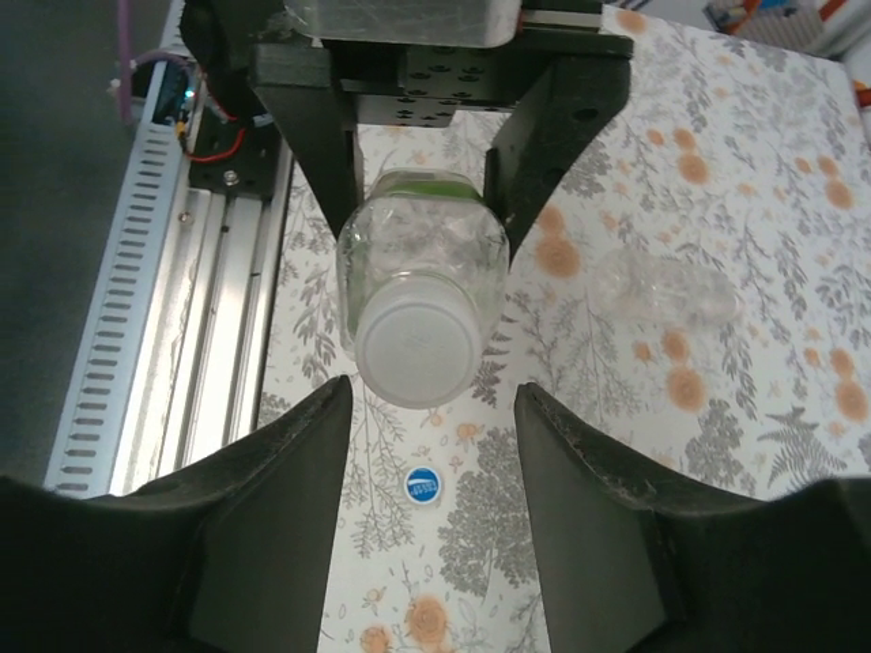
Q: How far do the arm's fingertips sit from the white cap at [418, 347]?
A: 2.2 cm
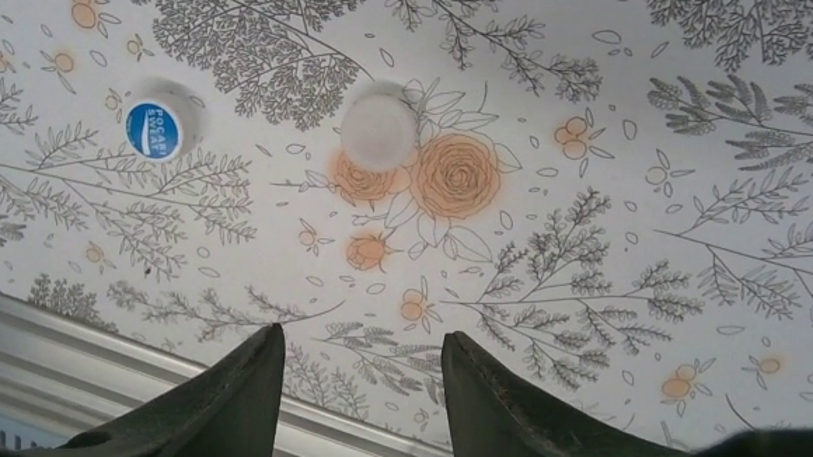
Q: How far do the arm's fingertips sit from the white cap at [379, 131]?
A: 11.7 cm
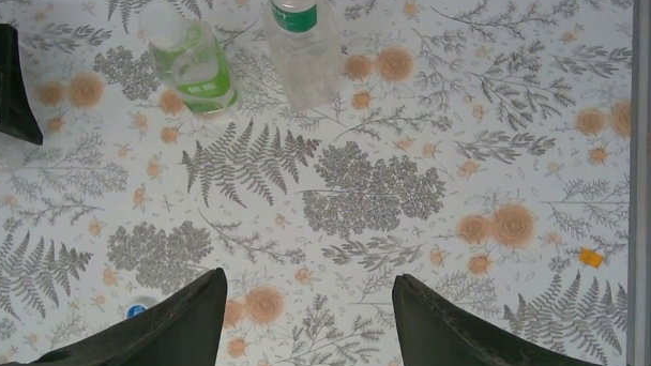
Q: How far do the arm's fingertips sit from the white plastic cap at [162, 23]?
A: 27.1 cm
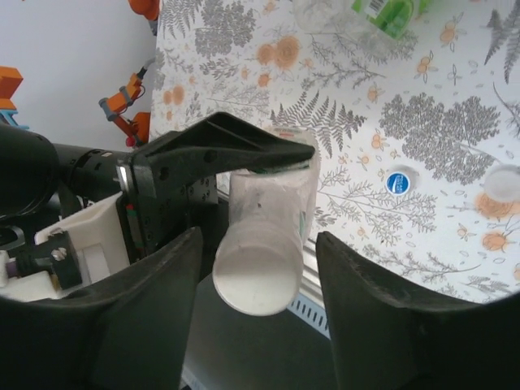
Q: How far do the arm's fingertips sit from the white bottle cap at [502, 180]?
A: 29.6 cm
